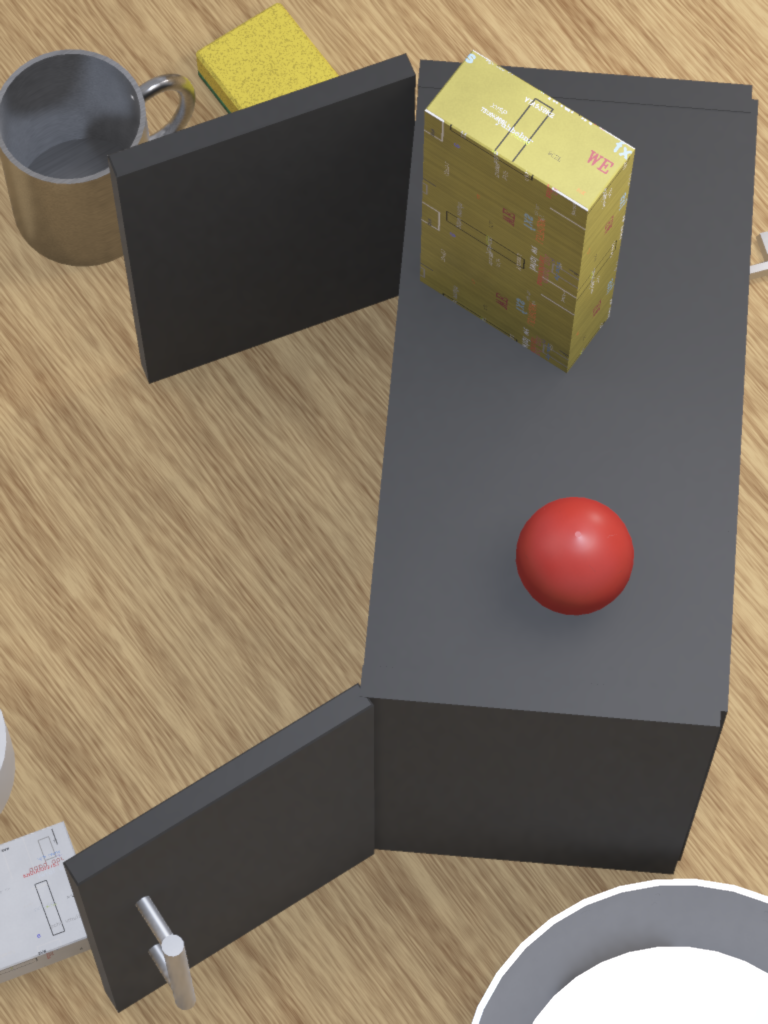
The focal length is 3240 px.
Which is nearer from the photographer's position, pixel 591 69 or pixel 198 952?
pixel 198 952

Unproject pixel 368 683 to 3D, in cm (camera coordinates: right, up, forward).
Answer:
(-0.7, -8.3, 156.1)

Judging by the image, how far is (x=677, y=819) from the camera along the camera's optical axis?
1.700m

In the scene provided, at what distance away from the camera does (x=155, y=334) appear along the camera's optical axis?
1.848 metres

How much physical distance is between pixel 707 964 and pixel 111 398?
47.9 cm

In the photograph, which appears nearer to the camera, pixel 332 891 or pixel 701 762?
pixel 701 762

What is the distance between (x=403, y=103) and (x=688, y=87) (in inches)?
5.93

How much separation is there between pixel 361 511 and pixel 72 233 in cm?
23.6

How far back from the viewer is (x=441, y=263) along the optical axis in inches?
63.27

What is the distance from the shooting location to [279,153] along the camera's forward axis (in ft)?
5.606

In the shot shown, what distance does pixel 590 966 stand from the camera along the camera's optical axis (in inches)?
69.74

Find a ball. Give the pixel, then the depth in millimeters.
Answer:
(574, 556), 1528 millimeters

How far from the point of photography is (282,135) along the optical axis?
169.2cm

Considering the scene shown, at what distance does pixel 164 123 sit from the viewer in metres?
1.973

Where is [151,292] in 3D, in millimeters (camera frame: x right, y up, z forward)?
(-129, 122, 1798)

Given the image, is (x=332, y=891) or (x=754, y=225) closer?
(x=332, y=891)

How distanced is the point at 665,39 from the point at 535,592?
1.862 ft

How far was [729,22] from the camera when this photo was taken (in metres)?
2.000
